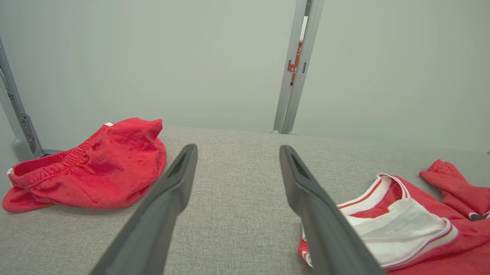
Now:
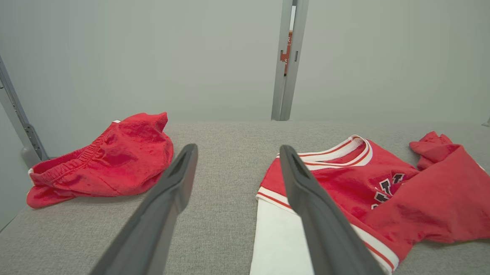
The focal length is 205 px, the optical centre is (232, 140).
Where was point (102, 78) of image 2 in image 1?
[103, 74]
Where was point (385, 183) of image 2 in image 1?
hidden
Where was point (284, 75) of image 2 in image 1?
[290, 84]
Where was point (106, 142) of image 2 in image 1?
[93, 147]
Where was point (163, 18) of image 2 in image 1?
[171, 18]
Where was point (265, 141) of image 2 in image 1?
[266, 157]
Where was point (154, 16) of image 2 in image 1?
[161, 15]
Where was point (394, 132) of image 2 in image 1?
[401, 157]
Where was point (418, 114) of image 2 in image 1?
[425, 136]
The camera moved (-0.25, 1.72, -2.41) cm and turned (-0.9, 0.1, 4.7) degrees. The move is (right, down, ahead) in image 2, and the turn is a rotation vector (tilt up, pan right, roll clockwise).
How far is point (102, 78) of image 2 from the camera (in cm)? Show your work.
Match in image 1: (103, 74)
Lens distortion: small
Corrected for the turn = (103, 74) rotated by (0.9, -0.1, -4.7) degrees = (97, 81)
Parallax in x = 97 - 102 = -5 px, too small to triangulate
Estimated depth ≈ 71.6 cm
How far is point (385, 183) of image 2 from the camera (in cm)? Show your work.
Match in image 1: hidden, so can't triangulate
Estimated depth ≈ 25.4 cm
